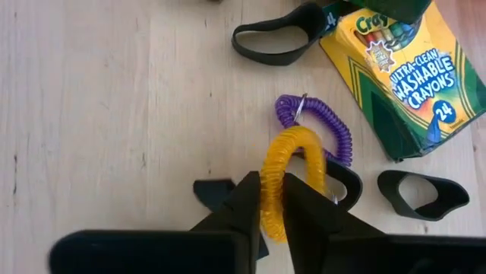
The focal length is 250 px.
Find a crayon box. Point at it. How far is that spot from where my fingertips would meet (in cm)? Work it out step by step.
Where the fingertips would meet: pixel (267, 182), depth: about 11.0 cm
Crayon box: pixel (411, 72), depth: about 15.6 cm
Forward = object depth - fingertip depth = 15.6 - 11.0 = 4.6 cm
Right of the fingertips: about 9.6 cm
Down from the fingertips: about -6.1 cm
Total distance = sqrt(forward^2 + right^2 + down^2) = sqrt(4.6^2 + 9.6^2 + (-6.1)^2) = 12.3 cm
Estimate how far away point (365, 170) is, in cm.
17.1
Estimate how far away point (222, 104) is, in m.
0.155
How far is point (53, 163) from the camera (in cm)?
13.2
